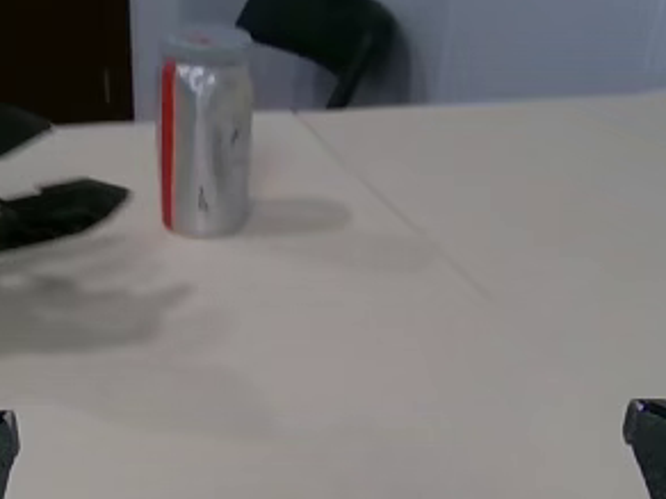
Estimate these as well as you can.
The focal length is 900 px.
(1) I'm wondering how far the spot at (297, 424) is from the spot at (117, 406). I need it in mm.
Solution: 80 millimeters.
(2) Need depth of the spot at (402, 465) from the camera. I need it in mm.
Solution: 368 millimeters.
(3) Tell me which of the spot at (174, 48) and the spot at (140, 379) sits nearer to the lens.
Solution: The spot at (140, 379).
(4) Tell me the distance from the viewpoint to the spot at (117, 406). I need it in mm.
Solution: 387 millimeters.
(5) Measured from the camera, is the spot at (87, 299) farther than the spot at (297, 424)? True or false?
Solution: True.
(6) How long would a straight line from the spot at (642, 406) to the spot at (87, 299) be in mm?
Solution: 401 millimeters.
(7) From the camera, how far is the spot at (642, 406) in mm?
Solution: 104 millimeters.
